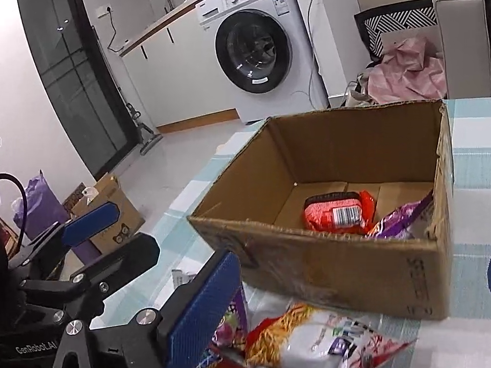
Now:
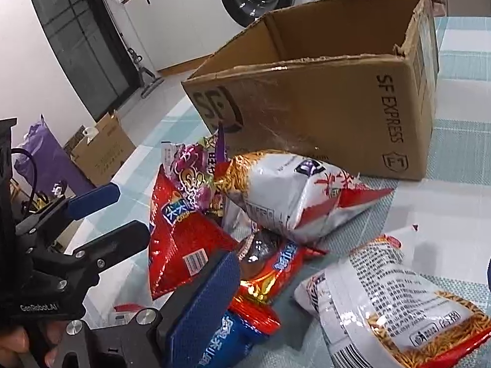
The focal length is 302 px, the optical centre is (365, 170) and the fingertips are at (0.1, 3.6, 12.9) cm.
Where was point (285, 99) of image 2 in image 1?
[305, 259]
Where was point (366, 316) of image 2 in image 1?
out of view
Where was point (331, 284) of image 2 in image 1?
out of view
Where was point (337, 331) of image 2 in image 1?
out of view
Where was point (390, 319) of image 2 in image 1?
out of view
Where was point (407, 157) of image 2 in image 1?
[431, 308]
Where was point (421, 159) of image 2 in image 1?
[444, 304]
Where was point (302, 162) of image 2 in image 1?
[334, 342]
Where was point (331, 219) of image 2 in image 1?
out of view
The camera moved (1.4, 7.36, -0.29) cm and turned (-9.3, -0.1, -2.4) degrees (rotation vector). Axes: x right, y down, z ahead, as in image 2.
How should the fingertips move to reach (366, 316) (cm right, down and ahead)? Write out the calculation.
Match in image 1: out of view, so can't triangulate
Depth by eye ≈ 11.5 cm
Right of the camera ≈ 0.1 cm
Down from the camera ≈ 6.1 cm
Offset = (right, down, depth) − fingertips = (0.1, 6.1, 11.5) − (0.1, 3.6, 12.9) = (0.0, 2.5, -1.4) cm
Would closing now pinch that exact spot? no
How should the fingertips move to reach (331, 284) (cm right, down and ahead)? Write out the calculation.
Match in image 1: out of view, so can't triangulate
Depth by eye ≈ 13.4 cm
Right of the camera ≈ -1.6 cm
Down from the camera ≈ 5.3 cm
Offset = (right, down, depth) − fingertips = (-1.6, 5.3, 13.4) − (0.1, 3.6, 12.9) = (-1.7, 1.7, 0.5) cm
Would closing now pinch that exact spot? maybe
